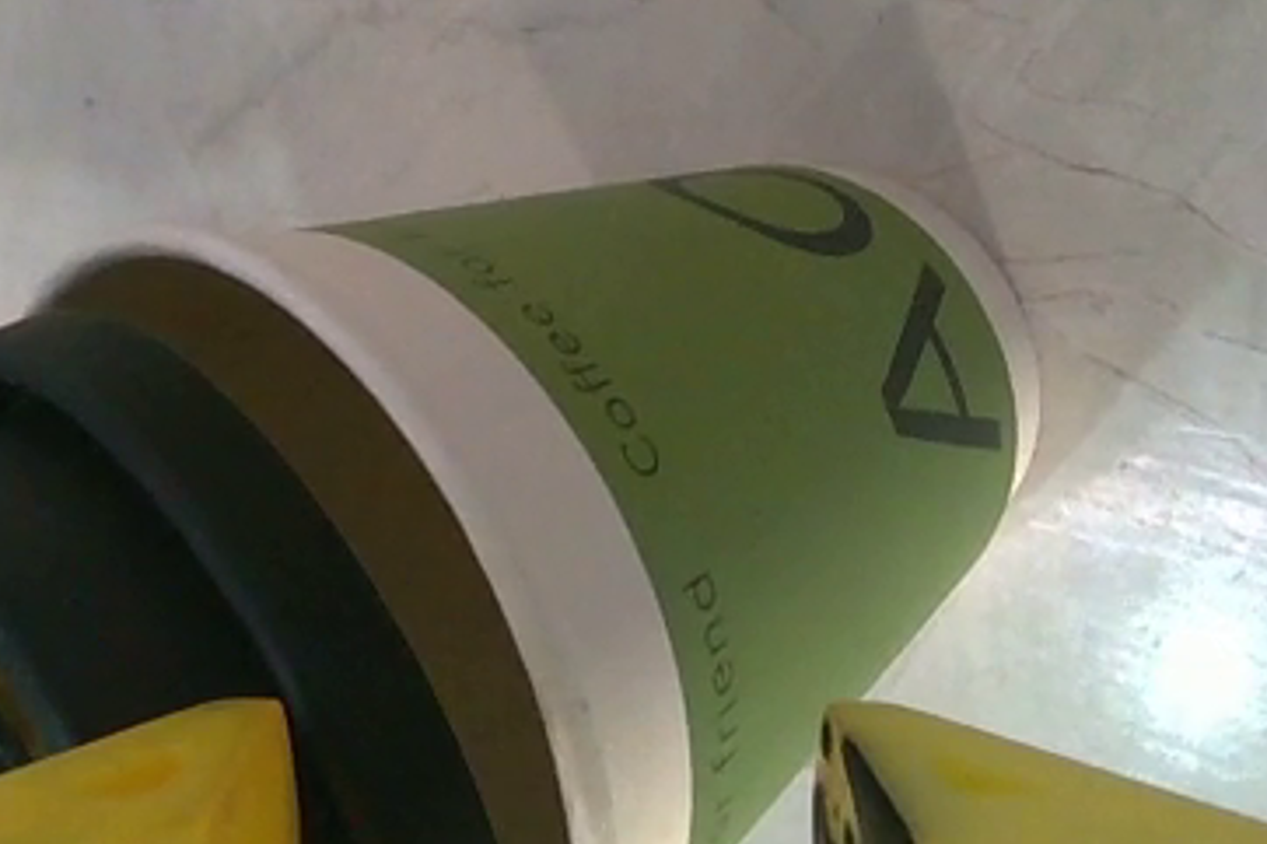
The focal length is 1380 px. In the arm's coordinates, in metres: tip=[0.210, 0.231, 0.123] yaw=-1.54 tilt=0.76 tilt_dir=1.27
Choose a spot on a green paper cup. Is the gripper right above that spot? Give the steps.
Green paper cup: at (659, 450)
Going straight down, the gripper lands at: (613, 731)
Offset right in the picture ~ -0.012 m (measured in the arm's xy plane; from this camera angle, the point appears right of the landing spot)
Offset up in the picture ~ 0.012 m
Picture right, in the arm's axes = (cos(yaw), sin(yaw)) = (cos(-1.54), sin(-1.54)) = (0.031, -1.000)
Picture up, in the arm's axes = (-sin(yaw), cos(yaw)) = (1.000, 0.031)
Move = offset right * picture right + offset up * picture up = -0.012 * (0.031, -1.000) + 0.012 * (1.000, 0.031) = (0.012, 0.012) m
Target = tip + move = (0.210, 0.231) + (0.012, 0.012) = (0.222, 0.243) m
Length of the move = sqrt(0.012**2 + 0.012**2) = 0.017 m
Lined up (within 0.02 m)? 0.017 < 0.02, so yes
